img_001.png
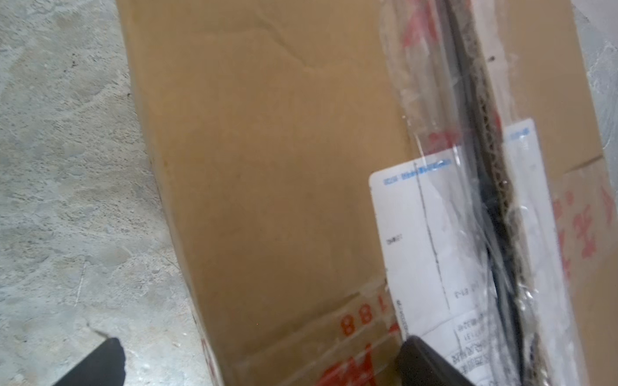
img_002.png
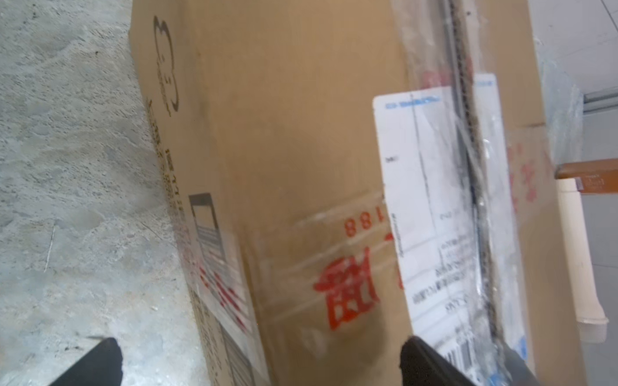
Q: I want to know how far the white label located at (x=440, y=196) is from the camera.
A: 12.4cm.
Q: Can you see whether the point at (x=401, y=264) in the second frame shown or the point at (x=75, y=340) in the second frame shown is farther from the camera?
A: The point at (x=75, y=340) in the second frame shown.
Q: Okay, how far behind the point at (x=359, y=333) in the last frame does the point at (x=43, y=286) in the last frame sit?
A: 4.1cm.
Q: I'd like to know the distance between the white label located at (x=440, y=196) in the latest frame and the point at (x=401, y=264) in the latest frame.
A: 3.2cm.
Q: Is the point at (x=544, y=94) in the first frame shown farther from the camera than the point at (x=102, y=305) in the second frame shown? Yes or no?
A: No.
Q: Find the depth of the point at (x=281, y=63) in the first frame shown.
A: 8.1cm.
